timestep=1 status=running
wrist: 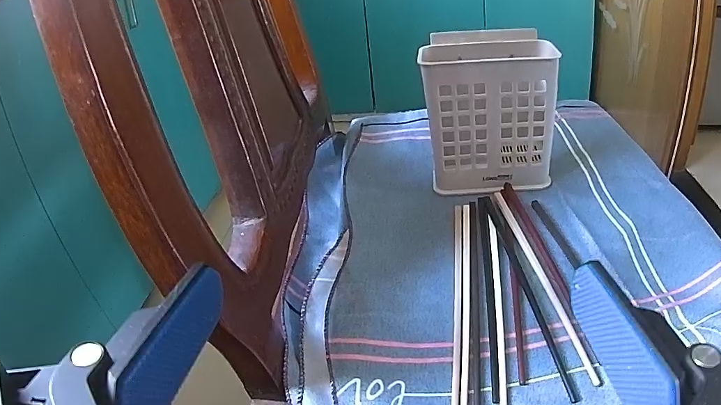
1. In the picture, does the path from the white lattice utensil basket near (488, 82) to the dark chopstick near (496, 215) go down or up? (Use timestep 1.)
down
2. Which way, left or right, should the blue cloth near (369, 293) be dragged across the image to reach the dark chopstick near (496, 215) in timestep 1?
right
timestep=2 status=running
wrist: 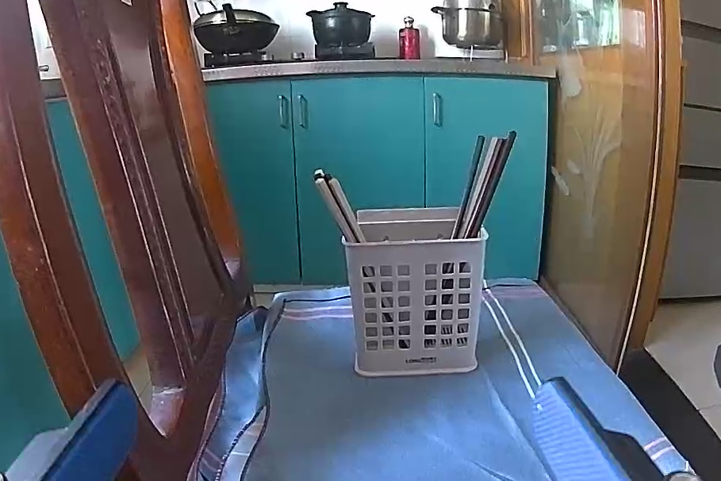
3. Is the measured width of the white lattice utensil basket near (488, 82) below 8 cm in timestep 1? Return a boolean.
false
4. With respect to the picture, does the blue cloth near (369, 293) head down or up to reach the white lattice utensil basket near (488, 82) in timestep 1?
up
